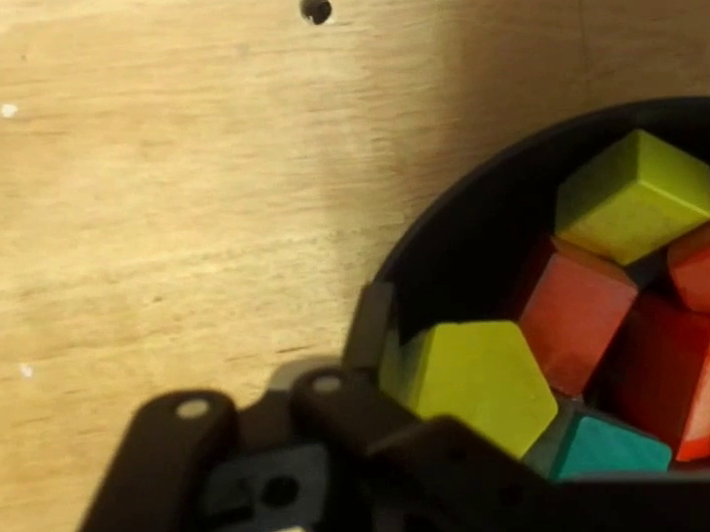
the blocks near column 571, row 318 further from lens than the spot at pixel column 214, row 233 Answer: No
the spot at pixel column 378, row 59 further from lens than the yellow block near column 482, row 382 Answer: Yes
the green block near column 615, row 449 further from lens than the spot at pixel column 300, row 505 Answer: Yes
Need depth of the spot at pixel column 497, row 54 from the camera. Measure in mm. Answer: Around 219 mm.
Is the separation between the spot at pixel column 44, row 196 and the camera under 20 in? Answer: Yes
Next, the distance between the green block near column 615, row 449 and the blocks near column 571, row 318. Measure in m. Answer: Straight line: 0.037 m.
